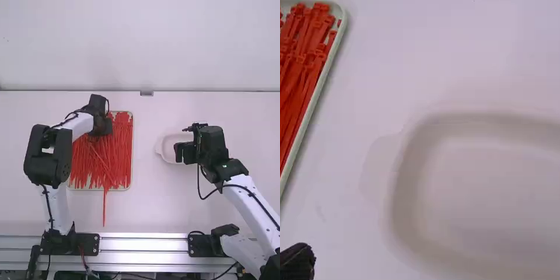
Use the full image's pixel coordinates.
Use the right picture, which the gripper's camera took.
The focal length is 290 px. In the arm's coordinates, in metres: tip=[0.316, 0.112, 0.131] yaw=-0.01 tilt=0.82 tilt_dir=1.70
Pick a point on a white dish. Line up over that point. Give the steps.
White dish: at (511, 121)
Spot straight below the gripper: (482, 259)
Offset right in the image: about 0.031 m
Offset up in the image: about 0.112 m
Image right, in the arm's axes = (cos(yaw), sin(yaw)) = (cos(-0.01), sin(-0.01)) = (1.000, -0.010)
Image up, in the arm's axes = (-sin(yaw), cos(yaw)) = (0.010, 1.000)
Move = offset right * image right + offset up * image up = 0.031 * (1.000, -0.010) + 0.112 * (0.010, 1.000) = (0.032, 0.112) m
New position = tip + move = (0.316, 0.112) + (0.032, 0.112) = (0.348, 0.224) m
Distance to move = sqrt(0.032^2 + 0.112^2) = 0.116 m
Lined up before moving (within 0.02 m)? 0.116 >= 0.02, so no
